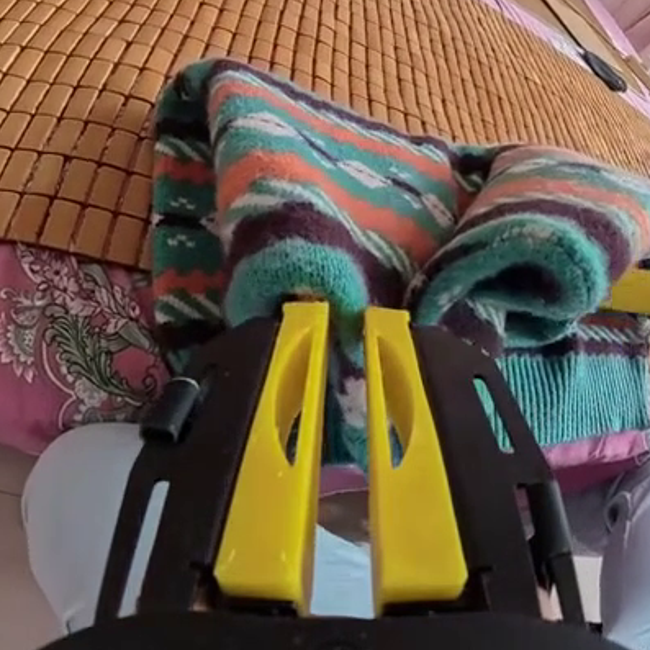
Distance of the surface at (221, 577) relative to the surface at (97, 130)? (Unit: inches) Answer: 13.8 in
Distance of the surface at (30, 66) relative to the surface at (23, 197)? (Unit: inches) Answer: 5.7 in
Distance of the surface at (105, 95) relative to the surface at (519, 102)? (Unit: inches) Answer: 24.0 in
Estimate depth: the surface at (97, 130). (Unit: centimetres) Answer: 31.3 cm
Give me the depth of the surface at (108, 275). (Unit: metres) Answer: 0.284 m
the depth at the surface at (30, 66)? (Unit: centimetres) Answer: 31.0 cm
